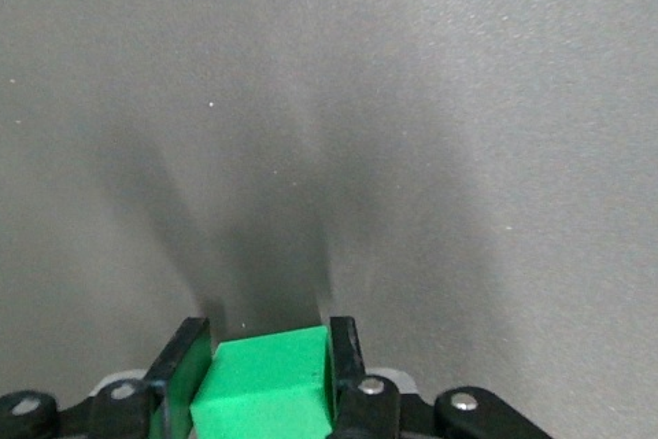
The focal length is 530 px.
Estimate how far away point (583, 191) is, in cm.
15.3
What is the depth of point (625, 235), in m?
0.153
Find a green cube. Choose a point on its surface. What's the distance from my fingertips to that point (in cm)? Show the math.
Where the fingertips would meet: pixel (268, 370), depth ≈ 16.4 cm
Green cube: pixel (259, 409), depth ≈ 13.2 cm
Forward = object depth - fingertip depth = 13.2 - 16.4 = -3.2 cm
Right of the fingertips ≈ 0.0 cm
Down from the fingertips ≈ -0.3 cm
Straight-line distance = √(forward² + right² + down²) = √((-3.2)² + 0.0² + (-0.3)²) = 3.2 cm
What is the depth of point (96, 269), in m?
0.180
